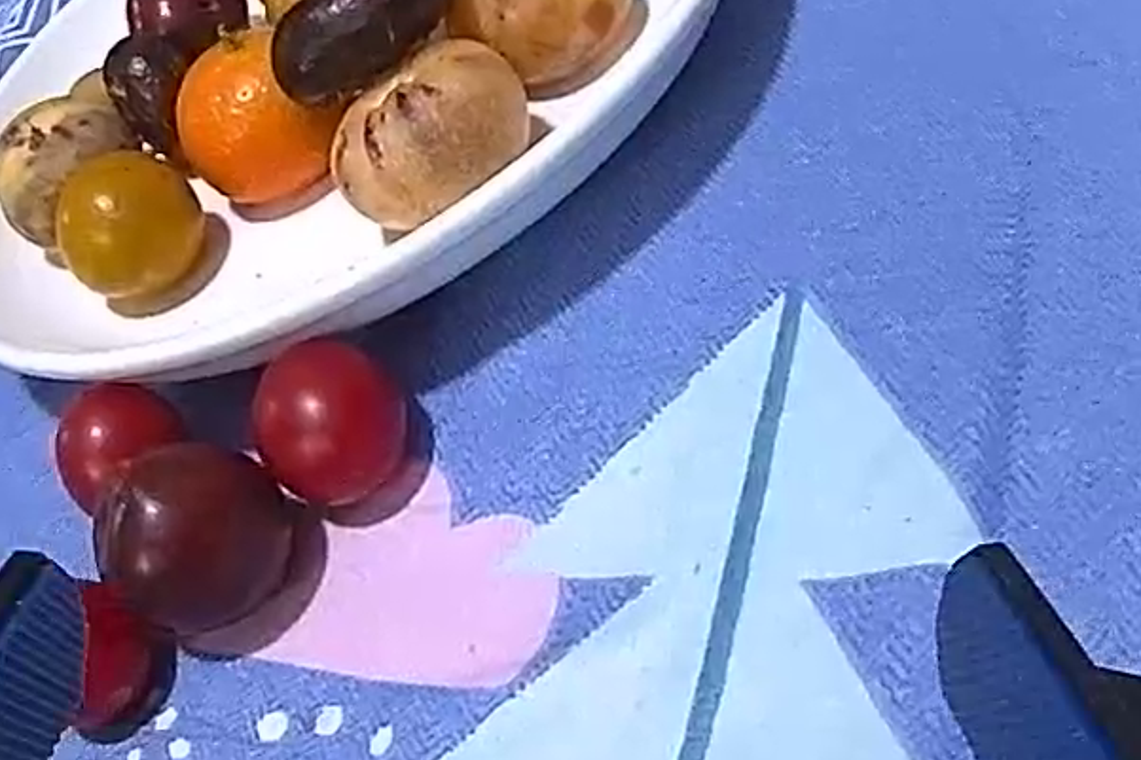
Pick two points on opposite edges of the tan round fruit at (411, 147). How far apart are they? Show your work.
Real size ~ 4.4 cm
Opposite edges: (347, 198), (512, 68)
Apparent size = sqrt((512 - 347)**2 + (198 - 68)**2) = 210 px
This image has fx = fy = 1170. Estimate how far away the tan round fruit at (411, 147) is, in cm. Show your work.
Depth = focal length * real size / apparent size = 1170 * 4.4 / 210 = 24.5 cm
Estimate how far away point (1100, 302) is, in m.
0.191
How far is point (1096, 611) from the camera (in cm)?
15.5
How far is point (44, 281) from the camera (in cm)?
31.2
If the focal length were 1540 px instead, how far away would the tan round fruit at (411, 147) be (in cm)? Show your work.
Depth = focal length * real size / apparent size = 1540 * 4.4 / 210 = 32.3 cm
